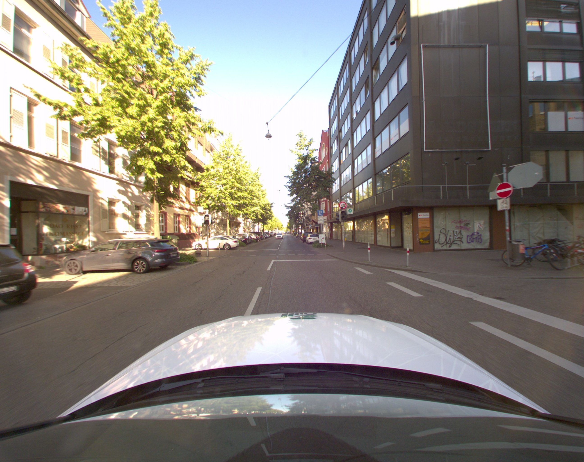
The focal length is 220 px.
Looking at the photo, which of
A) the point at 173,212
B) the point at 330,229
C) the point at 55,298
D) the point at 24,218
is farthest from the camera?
the point at 330,229

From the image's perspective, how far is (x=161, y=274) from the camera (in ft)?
29.2

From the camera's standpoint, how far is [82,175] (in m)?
13.0

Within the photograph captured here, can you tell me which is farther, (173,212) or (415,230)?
(173,212)

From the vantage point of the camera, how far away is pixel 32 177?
34.2ft

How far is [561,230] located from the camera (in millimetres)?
13600

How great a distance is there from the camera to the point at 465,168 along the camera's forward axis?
13259 millimetres

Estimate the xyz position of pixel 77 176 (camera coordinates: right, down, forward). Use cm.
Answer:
(-1266, -301, 1263)

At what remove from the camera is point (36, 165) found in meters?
10.6

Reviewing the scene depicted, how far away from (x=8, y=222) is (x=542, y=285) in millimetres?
19582

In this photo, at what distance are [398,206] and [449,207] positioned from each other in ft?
11.4

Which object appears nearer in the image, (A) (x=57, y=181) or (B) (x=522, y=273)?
(B) (x=522, y=273)

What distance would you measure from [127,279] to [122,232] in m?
10.6

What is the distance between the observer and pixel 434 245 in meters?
13.2

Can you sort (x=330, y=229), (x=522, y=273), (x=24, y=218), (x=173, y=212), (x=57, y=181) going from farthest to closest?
(x=330, y=229) > (x=173, y=212) > (x=57, y=181) > (x=24, y=218) > (x=522, y=273)

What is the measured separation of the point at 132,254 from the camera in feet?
30.1

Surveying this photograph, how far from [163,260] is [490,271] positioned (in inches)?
510

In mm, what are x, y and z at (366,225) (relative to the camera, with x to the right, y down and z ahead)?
(6952, -357, 21492)

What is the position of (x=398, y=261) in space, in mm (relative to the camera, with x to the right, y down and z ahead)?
(5057, 1534, 10762)

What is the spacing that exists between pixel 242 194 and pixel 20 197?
17230 mm

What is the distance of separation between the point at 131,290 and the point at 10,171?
372 inches

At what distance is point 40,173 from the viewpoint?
1072 centimetres
